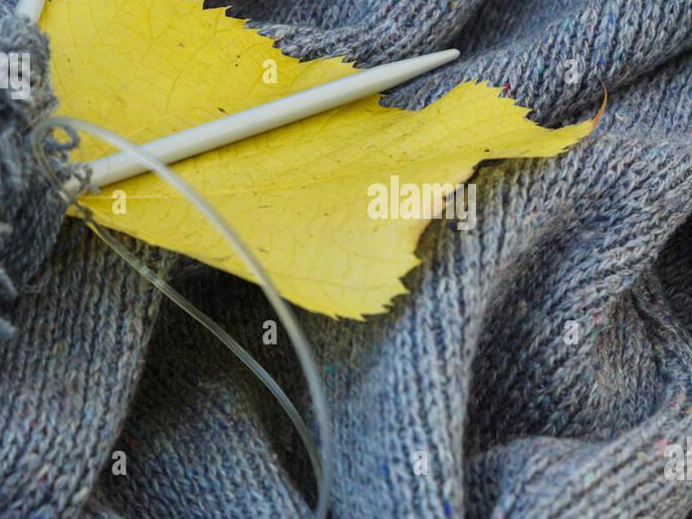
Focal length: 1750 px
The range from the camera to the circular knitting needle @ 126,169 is two hundred forty-eight millimetres.
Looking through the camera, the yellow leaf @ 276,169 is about two hundred fifty-four millimetres away.
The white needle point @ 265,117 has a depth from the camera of two hundred fifty-four millimetres.
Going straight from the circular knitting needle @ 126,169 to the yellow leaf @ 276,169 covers twenty-two millimetres.
